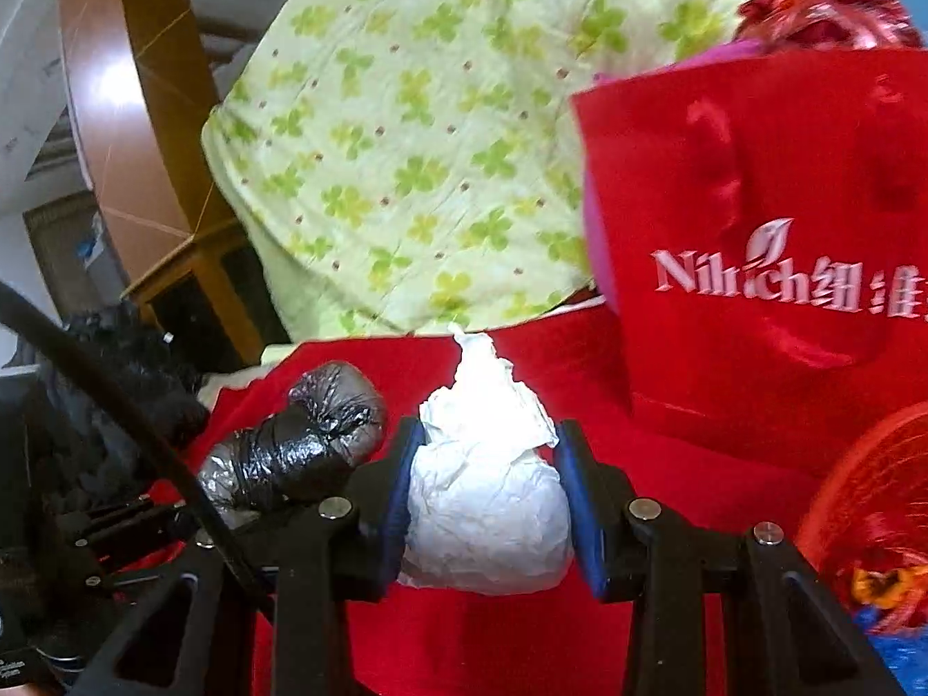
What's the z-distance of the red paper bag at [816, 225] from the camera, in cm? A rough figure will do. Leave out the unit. 20
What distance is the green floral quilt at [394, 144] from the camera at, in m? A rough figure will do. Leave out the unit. 0.95
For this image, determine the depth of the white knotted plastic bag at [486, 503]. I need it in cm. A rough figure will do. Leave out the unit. 9
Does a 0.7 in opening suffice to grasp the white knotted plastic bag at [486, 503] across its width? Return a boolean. False
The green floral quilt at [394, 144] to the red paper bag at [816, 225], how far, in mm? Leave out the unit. 925
